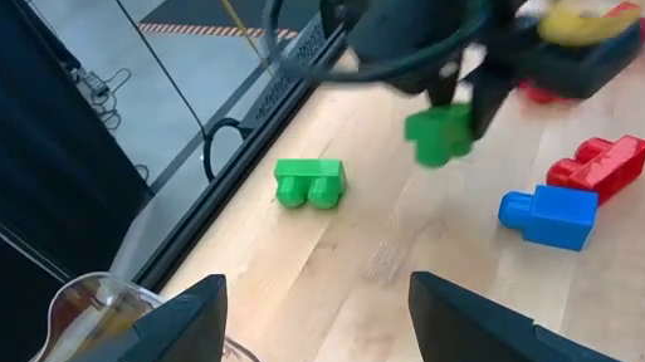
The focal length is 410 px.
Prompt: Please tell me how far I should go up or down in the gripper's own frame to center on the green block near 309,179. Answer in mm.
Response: down: 31

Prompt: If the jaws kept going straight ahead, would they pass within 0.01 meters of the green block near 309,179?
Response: No

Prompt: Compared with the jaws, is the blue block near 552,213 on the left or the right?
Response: right

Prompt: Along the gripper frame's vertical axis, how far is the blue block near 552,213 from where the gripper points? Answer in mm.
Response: down: 33

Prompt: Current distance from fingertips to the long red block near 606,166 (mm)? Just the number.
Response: 304

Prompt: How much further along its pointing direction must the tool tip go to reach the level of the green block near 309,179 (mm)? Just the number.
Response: 276

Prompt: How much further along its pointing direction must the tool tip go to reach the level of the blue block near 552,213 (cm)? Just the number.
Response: 17.8

